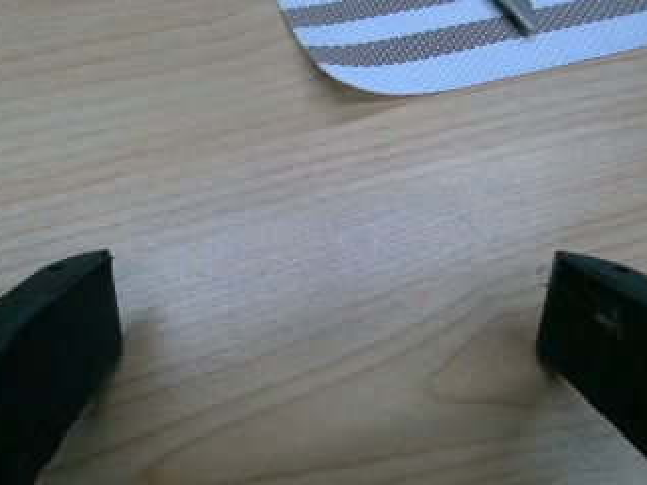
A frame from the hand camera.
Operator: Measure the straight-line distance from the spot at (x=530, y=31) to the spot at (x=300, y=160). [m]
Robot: 0.090 m
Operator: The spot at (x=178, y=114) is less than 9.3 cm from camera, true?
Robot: Nope
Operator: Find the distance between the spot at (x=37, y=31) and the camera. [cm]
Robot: The depth is 13.6 cm.
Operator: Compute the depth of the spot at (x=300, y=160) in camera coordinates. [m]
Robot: Depth: 0.121 m.
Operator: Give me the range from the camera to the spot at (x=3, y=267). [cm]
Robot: I'd estimate 10.0 cm.
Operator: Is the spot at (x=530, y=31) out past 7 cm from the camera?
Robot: Yep
